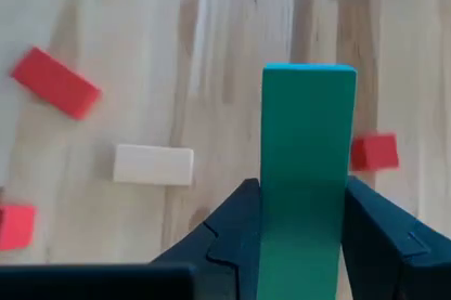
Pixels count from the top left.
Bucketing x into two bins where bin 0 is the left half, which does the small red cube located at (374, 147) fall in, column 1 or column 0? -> column 1
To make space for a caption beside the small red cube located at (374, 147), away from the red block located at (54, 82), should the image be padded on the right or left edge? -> right
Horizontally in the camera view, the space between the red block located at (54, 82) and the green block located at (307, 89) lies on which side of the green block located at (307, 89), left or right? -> left
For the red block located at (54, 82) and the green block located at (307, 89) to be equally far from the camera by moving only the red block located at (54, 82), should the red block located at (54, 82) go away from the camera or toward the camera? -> toward the camera
